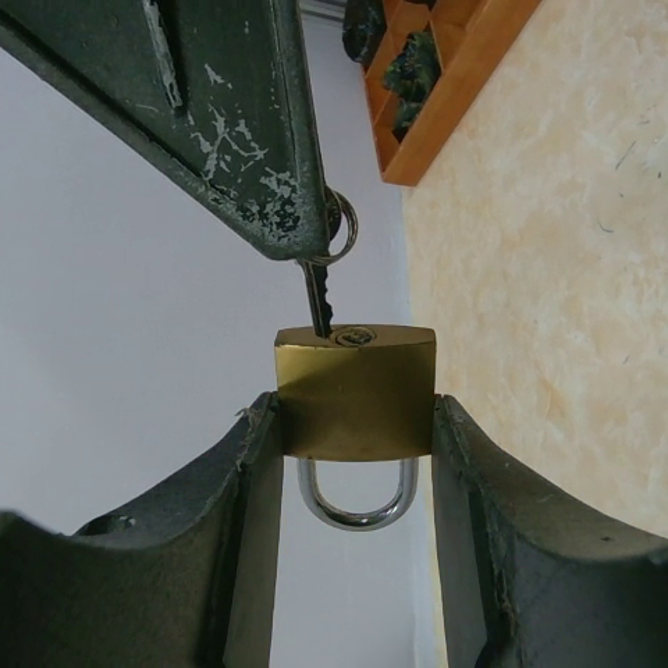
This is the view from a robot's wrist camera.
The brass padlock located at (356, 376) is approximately 0.035 meters in width.
